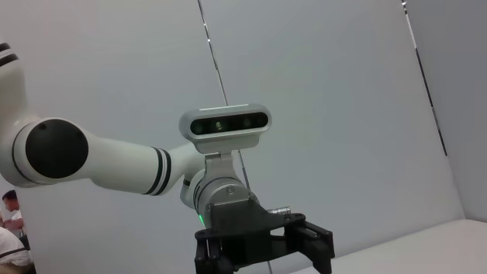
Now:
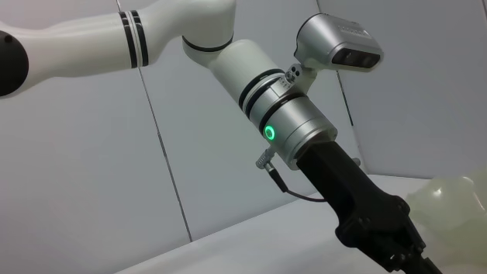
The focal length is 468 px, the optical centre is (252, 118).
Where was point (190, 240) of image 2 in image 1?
out of view
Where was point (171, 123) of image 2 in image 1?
[254, 156]
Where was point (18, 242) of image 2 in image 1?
[108, 268]
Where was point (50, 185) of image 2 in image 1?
[140, 215]
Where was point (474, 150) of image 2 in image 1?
out of view
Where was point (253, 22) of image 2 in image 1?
[340, 54]
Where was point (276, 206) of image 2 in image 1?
[361, 247]
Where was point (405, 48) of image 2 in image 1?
out of view
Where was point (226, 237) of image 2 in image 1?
out of view
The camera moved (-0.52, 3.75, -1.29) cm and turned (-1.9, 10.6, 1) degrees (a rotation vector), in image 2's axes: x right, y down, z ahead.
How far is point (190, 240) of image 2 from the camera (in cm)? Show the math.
Match in image 1: out of view, so can't triangulate
Depth by eye ≈ 91.7 cm
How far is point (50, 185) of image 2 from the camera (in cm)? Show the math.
Match in image 1: (140, 215)
Lens distortion: small
Without the rotation = (140, 215) rotated by (1.9, -10.6, -1) degrees = (46, 207)
Parallax in y = 207 - 185 = 22 px
Pixels from centre = 207 - 118 = 89 px
Depth = (focal length · move down - pixels from centre · move ahead) / parallax = (468 · 3.75 - 89 · (-1.29)) / 22 = (1755 - (-114.81)) / 22 = 1869.81 / 22 = 85.0 cm
